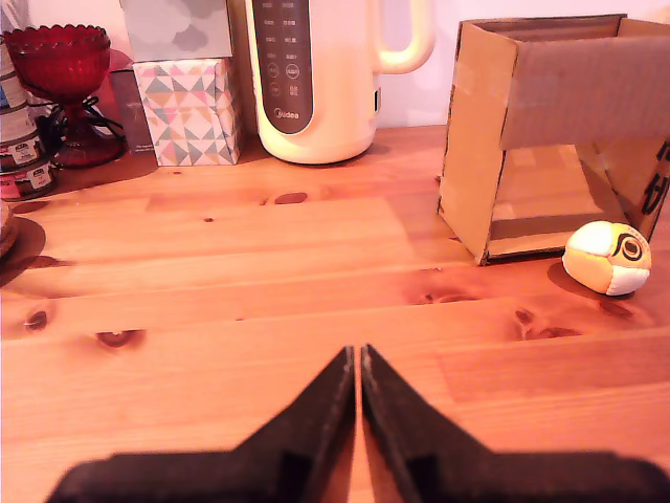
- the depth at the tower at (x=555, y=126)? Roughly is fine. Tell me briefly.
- The scene depth at the tower at (x=555, y=126) is 35 centimeters.
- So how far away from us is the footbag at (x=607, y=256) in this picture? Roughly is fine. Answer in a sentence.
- The range from the camera to the footbag at (x=607, y=256) is 35 centimeters.
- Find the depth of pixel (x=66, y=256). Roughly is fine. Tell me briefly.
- From the lens, pixel (x=66, y=256) is about 43 centimeters away.
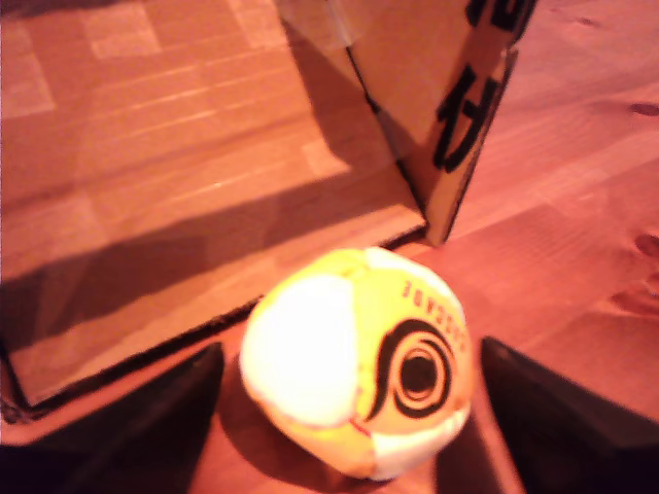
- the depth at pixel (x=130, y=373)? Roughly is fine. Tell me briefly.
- The scene depth at pixel (x=130, y=373) is 14 centimeters.
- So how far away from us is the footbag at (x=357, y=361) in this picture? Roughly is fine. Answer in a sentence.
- The range from the camera to the footbag at (x=357, y=361) is 11 centimeters.
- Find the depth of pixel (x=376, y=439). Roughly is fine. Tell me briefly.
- From the lens, pixel (x=376, y=439) is about 11 centimeters away.
